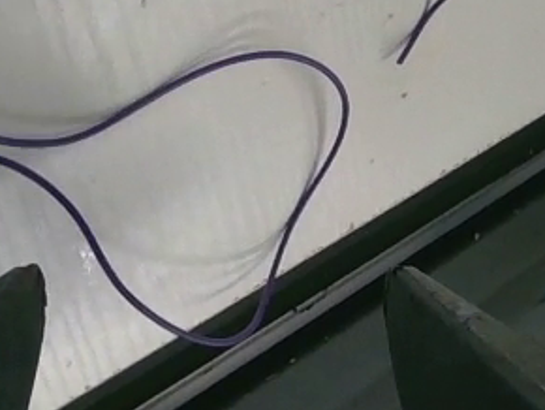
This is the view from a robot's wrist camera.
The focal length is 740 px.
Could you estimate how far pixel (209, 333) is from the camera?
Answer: Pixel (209, 333) sits about 230 millimeters away.
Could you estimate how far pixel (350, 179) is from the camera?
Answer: Pixel (350, 179) sits about 241 millimeters away.
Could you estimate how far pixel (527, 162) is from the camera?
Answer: Pixel (527, 162) sits about 310 millimeters away.
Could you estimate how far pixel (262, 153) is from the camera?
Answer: Pixel (262, 153) sits about 212 millimeters away.
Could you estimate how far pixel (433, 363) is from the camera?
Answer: Pixel (433, 363) sits about 118 millimeters away.
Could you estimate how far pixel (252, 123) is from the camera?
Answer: Pixel (252, 123) sits about 205 millimeters away.
